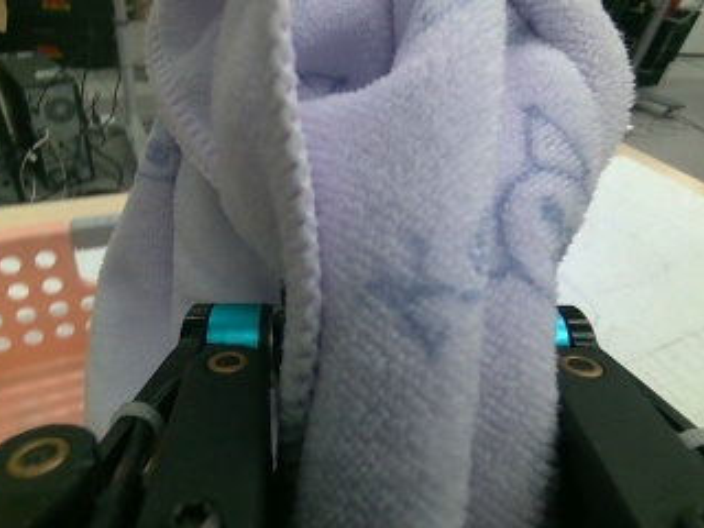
What's the z-distance of the bunched towel at column 412, row 207 from the camera? Round it.
6 centimetres
depth from camera for the spot at pixel column 254, row 201
Round it.
8 centimetres
Which one is deeper in the image, the spot at pixel column 685, row 311 or the spot at pixel column 504, row 342?
the spot at pixel column 685, row 311
How far is the spot at pixel column 597, row 381 from me, looking through this camera? Round it.
7 centimetres
Work out how far the spot at pixel column 379, row 157 is from the camera's viewpoint. Round it.
7 centimetres
